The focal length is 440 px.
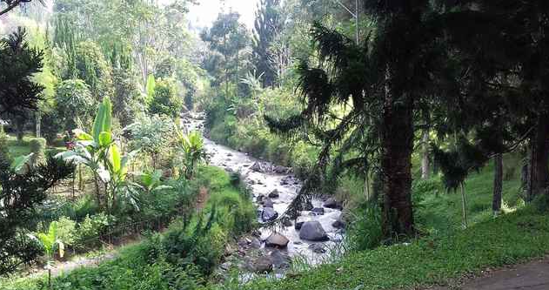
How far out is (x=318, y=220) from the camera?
1504cm

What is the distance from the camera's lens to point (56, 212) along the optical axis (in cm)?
1042

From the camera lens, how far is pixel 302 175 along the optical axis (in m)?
21.1

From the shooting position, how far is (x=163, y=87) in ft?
77.0

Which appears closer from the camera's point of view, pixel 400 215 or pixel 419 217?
pixel 400 215

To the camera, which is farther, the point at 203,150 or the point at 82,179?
the point at 203,150

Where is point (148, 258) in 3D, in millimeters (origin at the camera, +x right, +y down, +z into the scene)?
(-2632, 2358, 9083)

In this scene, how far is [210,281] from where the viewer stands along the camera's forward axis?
893 cm

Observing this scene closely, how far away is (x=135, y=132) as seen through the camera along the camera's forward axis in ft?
52.9

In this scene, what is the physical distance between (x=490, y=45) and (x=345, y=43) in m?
2.06

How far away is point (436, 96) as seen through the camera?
5861mm

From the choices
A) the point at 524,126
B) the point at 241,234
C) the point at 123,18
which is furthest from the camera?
the point at 123,18

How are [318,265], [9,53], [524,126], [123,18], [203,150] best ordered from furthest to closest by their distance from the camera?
1. [123,18]
2. [203,150]
3. [524,126]
4. [318,265]
5. [9,53]

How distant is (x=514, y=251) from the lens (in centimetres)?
516

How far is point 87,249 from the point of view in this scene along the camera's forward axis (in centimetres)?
1083

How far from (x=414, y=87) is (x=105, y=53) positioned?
24793 millimetres

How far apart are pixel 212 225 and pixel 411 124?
677 cm

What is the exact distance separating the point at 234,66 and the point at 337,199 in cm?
2570

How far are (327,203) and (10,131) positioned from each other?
15.4 meters

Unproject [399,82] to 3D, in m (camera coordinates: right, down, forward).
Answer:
(1.64, -0.82, 5.79)

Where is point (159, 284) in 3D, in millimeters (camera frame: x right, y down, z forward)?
(-1950, 2362, 7395)

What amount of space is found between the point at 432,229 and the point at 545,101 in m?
3.13

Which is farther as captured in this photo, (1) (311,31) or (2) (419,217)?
(2) (419,217)
